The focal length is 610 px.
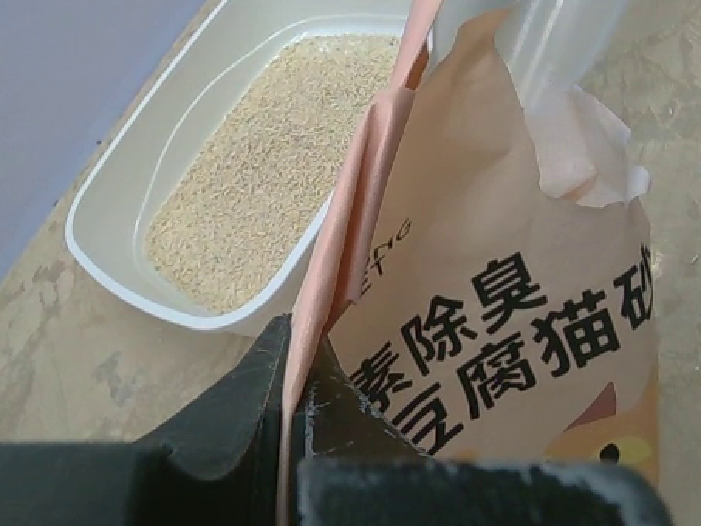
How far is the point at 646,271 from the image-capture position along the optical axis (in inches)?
8.44

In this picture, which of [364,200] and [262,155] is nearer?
[364,200]

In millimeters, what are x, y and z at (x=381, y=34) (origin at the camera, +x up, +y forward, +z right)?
(219, 569, 30)

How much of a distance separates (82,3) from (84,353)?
428 mm

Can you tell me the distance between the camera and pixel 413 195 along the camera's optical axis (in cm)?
17.0

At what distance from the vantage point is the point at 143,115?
1.815ft

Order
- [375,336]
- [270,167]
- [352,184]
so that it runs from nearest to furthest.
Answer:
[352,184], [375,336], [270,167]

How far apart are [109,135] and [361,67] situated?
366mm

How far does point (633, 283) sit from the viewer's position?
0.211 metres

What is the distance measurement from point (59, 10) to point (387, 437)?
760 mm

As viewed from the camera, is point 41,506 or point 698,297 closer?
point 41,506

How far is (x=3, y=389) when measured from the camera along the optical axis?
573 mm

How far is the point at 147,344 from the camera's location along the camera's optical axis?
515 millimetres

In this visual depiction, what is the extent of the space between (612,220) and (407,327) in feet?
0.255

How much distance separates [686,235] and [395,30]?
324 mm

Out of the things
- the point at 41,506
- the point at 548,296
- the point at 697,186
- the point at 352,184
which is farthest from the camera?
the point at 697,186

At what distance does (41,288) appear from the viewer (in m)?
0.628

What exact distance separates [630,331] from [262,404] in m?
0.167

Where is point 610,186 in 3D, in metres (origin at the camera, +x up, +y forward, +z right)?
(0.025, 0.196, 0.084)

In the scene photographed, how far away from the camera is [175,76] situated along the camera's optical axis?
56.6 centimetres

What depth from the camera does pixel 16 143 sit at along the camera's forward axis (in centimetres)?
67.8

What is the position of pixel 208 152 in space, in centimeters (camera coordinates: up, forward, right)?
(11.0, 59.0, -14.2)
